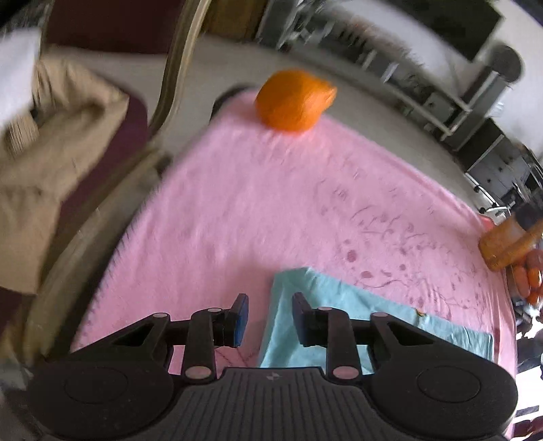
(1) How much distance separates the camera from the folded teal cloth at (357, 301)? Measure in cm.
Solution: around 22.9 centimetres
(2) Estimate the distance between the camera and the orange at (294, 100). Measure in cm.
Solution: around 28.7 centimetres
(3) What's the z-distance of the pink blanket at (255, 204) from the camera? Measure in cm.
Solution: around 26.3 centimetres
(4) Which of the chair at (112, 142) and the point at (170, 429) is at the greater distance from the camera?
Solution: the chair at (112, 142)
